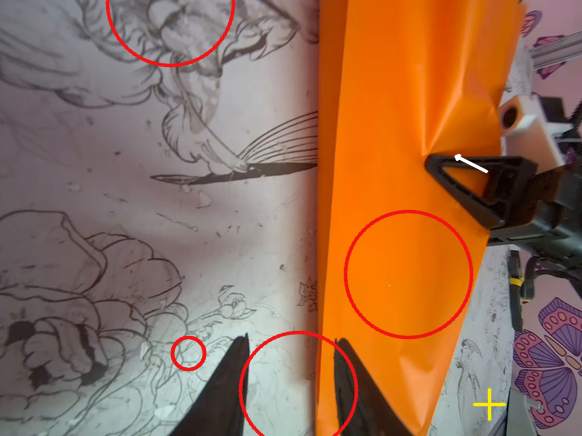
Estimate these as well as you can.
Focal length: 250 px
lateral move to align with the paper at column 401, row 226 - Right: 96 mm.
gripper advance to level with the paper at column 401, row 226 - 119 mm.
